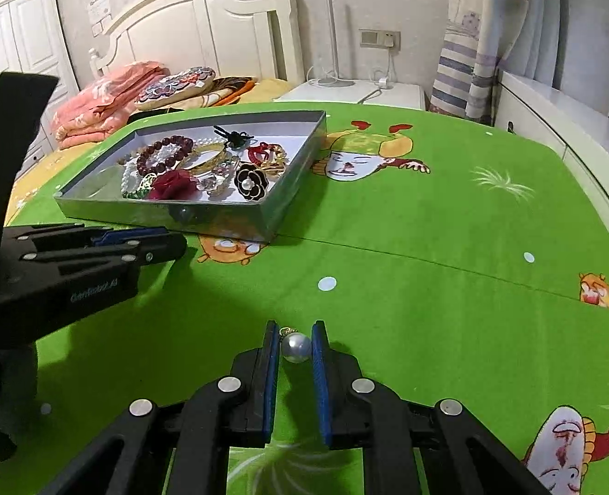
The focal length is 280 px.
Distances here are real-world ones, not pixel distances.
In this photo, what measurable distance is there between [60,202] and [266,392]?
1.096 feet

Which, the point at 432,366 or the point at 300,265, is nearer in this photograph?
the point at 432,366

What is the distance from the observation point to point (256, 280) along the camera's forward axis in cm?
16.7

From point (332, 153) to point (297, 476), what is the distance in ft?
0.855

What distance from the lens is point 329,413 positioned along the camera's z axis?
6.5 cm

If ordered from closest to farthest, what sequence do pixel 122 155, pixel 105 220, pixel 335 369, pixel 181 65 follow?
pixel 335 369 < pixel 105 220 < pixel 122 155 < pixel 181 65

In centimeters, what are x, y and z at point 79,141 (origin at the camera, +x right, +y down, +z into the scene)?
(-124.4, -62.0, 114.3)

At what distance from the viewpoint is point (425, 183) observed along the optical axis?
22.1 centimetres

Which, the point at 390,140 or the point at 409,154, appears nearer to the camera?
the point at 409,154

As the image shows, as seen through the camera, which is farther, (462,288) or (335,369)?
(462,288)

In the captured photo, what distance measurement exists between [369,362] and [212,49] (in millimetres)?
1562

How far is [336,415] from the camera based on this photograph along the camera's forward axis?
0.064m

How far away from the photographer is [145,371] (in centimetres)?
12.8

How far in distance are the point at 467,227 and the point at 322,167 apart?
13.4 centimetres

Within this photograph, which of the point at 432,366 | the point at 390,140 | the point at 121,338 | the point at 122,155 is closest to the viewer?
the point at 432,366

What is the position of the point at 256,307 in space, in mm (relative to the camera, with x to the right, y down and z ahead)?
(-27, 33, 153)

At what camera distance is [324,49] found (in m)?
1.051

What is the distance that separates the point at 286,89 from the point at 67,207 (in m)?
1.082

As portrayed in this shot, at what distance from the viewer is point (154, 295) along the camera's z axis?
166mm

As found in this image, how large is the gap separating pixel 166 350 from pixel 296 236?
10.9 cm

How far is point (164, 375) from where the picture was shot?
12.7 cm

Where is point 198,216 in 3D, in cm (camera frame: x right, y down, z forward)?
(-7.2, -2.2, 18.4)

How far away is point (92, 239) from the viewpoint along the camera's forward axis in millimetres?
147
